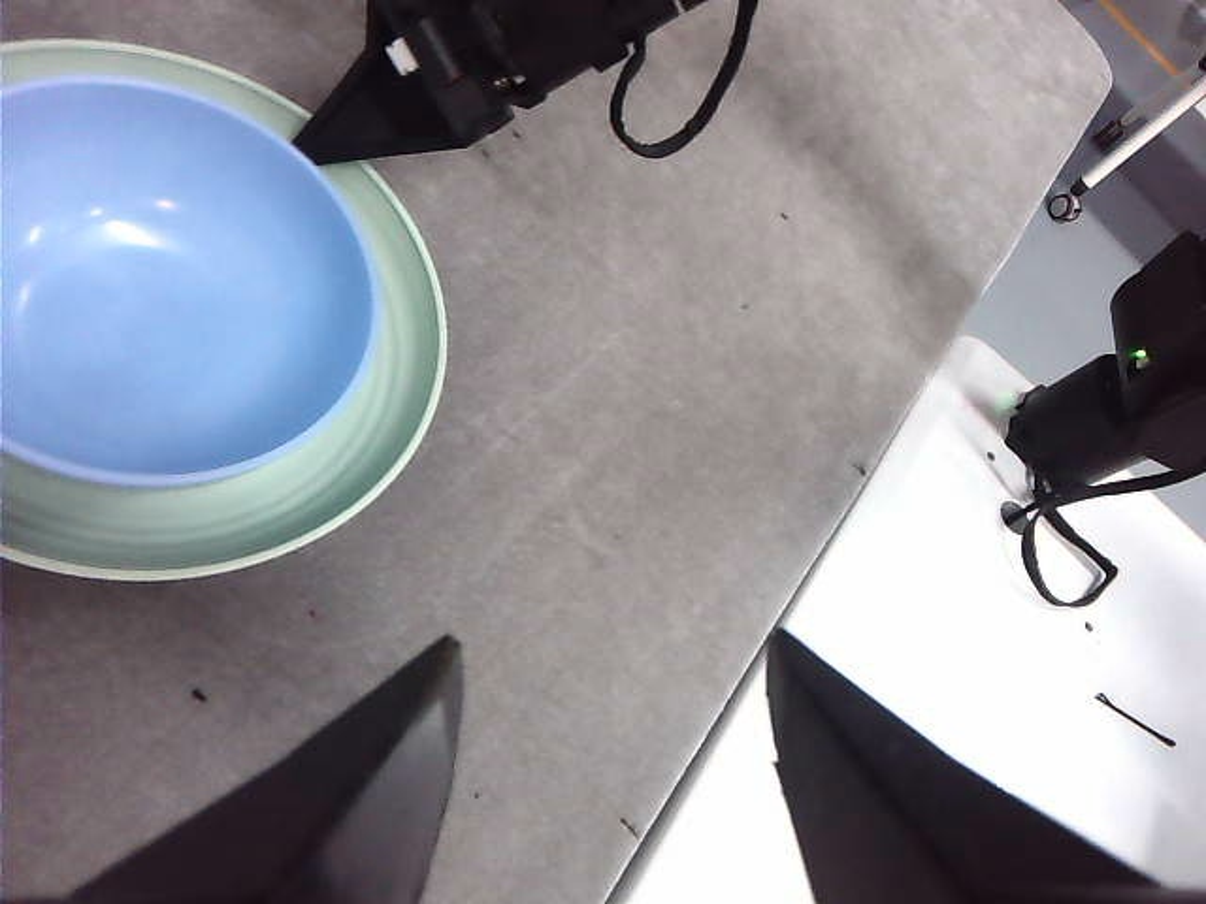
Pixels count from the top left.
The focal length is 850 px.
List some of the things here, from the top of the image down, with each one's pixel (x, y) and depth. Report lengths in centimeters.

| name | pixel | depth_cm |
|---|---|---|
| blue bowl | [189, 298] | 30.5 |
| green plate | [49, 522] | 25.1 |

